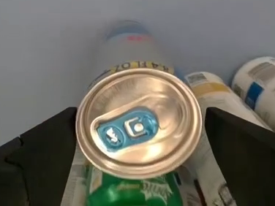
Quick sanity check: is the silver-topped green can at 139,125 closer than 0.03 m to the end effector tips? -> yes
